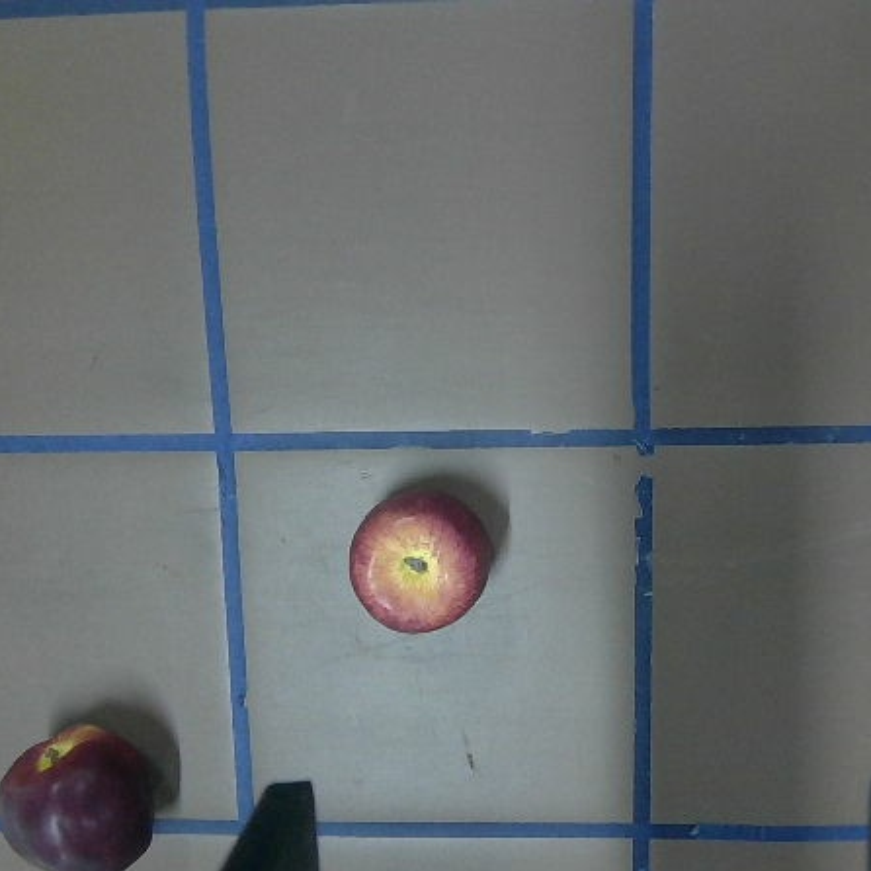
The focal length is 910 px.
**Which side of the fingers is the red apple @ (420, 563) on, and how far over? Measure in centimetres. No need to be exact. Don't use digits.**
Left: six centimetres

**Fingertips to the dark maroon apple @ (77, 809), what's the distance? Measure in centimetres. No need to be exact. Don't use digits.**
Forty-three centimetres

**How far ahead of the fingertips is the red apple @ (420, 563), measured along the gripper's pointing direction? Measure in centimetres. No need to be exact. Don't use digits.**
Thirty centimetres

